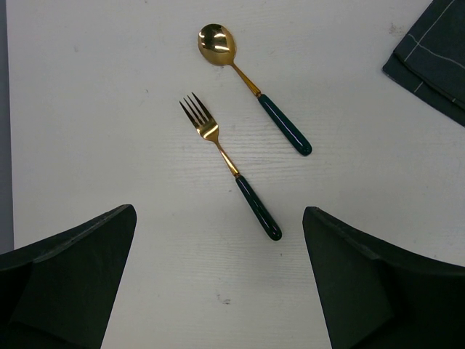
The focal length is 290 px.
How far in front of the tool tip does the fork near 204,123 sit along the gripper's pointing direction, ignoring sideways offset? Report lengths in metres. 0.179 metres
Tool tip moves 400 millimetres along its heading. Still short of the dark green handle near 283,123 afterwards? no
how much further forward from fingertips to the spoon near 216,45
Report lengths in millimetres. 231 millimetres
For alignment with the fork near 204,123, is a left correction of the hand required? yes
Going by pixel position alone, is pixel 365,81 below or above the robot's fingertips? above
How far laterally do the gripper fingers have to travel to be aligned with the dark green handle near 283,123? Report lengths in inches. 2.5 inches right
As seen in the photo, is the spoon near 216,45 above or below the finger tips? above
